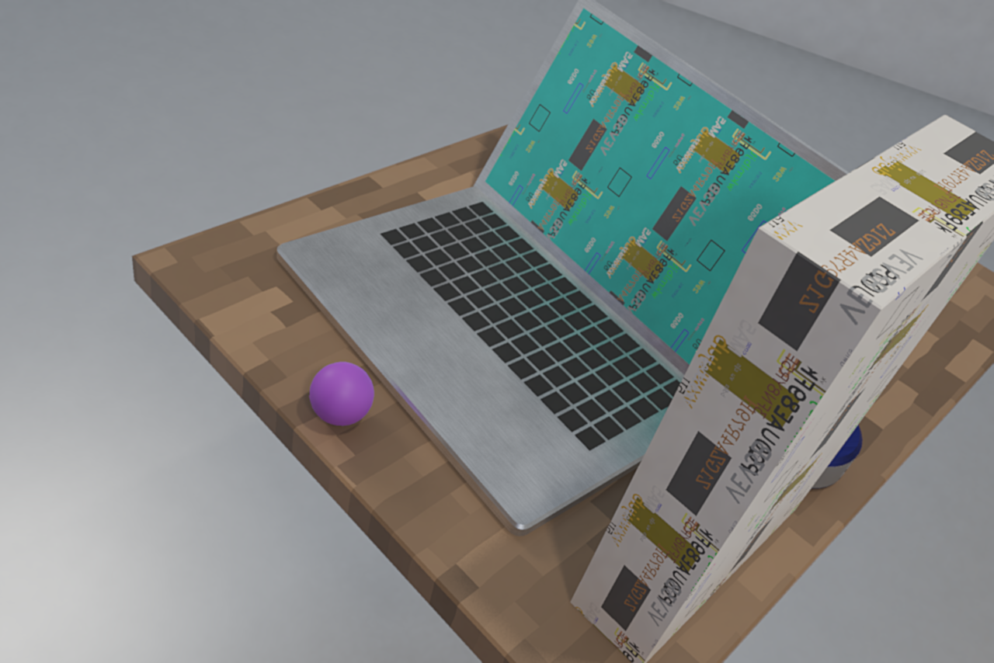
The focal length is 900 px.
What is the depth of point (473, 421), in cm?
62.7
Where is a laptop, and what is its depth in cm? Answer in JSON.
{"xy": [564, 268], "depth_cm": 77.2}
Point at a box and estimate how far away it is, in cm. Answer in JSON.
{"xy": [789, 375], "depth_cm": 37.4}
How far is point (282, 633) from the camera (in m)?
1.26
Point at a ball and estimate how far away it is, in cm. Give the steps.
Pixel: (342, 393)
Edge pixels: (310, 393), (373, 393)
Size in the image = 373 - 310 = 63 px
Real size ~ 4.1 cm
Distance from the camera = focal length * real size / size in the image = 900 * 4.1 / 63 = 58.6 cm
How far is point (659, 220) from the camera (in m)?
0.72
